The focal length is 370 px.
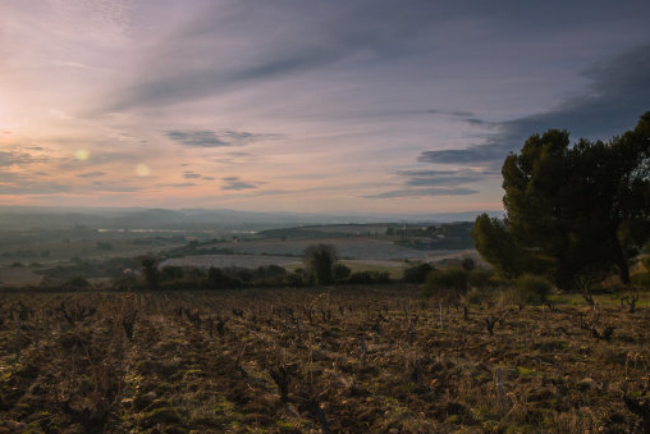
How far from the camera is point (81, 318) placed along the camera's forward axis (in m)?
22.0

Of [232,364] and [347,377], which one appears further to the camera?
[232,364]

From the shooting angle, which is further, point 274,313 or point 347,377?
point 274,313

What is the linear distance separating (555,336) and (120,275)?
78835mm

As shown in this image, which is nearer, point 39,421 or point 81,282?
point 39,421

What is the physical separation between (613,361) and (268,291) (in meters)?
41.8

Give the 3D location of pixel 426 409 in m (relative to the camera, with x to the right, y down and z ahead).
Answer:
(2.05, 3.85, 7.61)

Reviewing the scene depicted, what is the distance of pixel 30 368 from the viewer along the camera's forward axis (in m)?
11.2

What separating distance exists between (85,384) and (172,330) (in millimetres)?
9224

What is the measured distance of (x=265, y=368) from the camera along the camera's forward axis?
35.4 ft

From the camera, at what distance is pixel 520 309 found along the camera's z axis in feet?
59.5

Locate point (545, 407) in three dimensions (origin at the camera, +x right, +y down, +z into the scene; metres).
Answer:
(4.35, 3.75, 7.42)

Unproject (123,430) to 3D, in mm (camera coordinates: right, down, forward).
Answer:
(-3857, 4087, 7360)

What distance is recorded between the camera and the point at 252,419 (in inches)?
303

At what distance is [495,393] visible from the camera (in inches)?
314

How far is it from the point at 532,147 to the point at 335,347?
22329 mm

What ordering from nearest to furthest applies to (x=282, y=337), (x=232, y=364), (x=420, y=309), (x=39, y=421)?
(x=39, y=421) → (x=232, y=364) → (x=282, y=337) → (x=420, y=309)

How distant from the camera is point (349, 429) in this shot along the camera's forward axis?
7.06 meters

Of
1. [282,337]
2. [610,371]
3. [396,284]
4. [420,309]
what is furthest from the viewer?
[396,284]

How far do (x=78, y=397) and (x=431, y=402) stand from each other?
690cm

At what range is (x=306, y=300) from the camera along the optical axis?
3534cm

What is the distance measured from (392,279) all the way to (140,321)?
3956 centimetres

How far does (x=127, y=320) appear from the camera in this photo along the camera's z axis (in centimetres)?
1470
